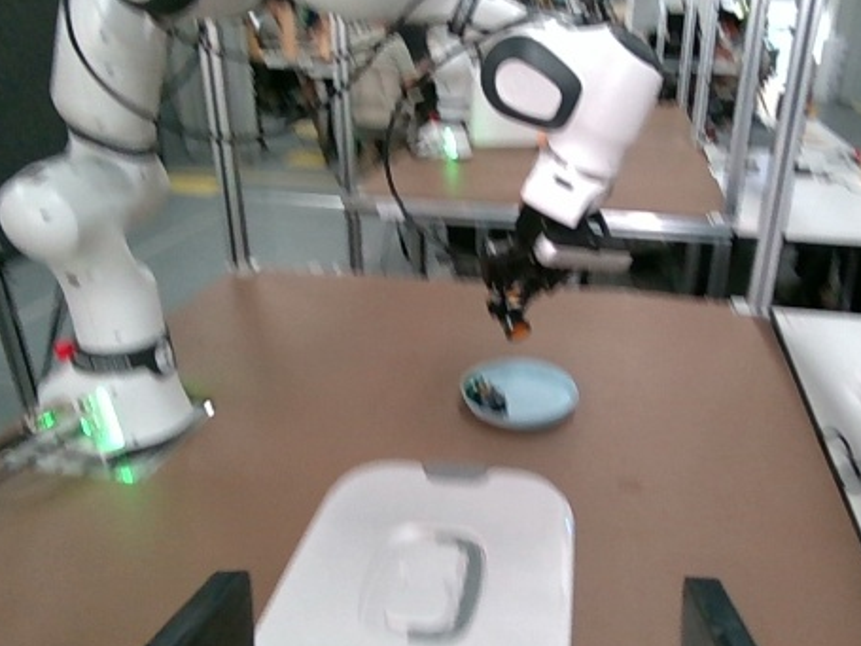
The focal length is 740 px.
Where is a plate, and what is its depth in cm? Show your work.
Position in the image: (538, 389)
Endpoints: (462, 394), (578, 394)
Apparent span = 578 - 462 = 116 px
Physical span ~ 18.4 cm
Depth = focal length * physical span / apparent span = 740 * 18.4 / 116 = 117.4 cm
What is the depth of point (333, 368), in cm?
128.4
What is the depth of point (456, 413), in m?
1.155
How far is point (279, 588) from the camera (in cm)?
76.4
